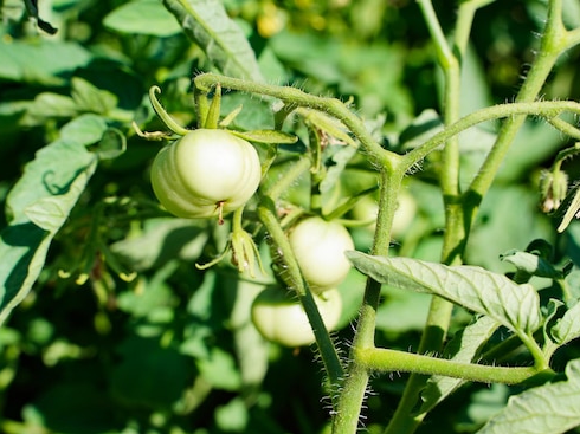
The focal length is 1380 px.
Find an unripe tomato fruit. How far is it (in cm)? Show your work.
Position in the image: (206, 174)
Edge pixels: (152, 185), (258, 163)
Size in pixels = sqrt((258 - 152)^2 + (185 - 163)^2) = 108 px
Actual size ≈ 3.4 cm
Distance = focal length * actual size / size in pixels = 1380 * 3.4 / 108 = 43.4 cm
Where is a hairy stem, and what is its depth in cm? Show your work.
Position in the image: (302, 291)
Edge pixels: (264, 196), (340, 381)
Size in pixels = sqrt((340 - 264)^2 + (381 - 196)^2) = 200 px
Actual size ≈ 6.5 cm
Distance = focal length * actual size / size in pixels = 1380 * 6.5 / 200 = 44.9 cm
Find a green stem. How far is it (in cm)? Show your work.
Position in the image: (305, 102)
Edge pixels: (201, 73), (391, 154)
Size in pixels = sqrt((391 - 201)^2 + (154 - 73)^2) = 207 px
Actual size ≈ 6.3 cm
Distance = focal length * actual size / size in pixels = 1380 * 6.3 / 207 = 42.0 cm
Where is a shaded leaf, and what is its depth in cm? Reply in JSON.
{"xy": [34, 225], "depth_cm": 48.0}
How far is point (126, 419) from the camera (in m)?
0.63
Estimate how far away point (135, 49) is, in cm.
59.9
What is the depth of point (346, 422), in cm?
43.0
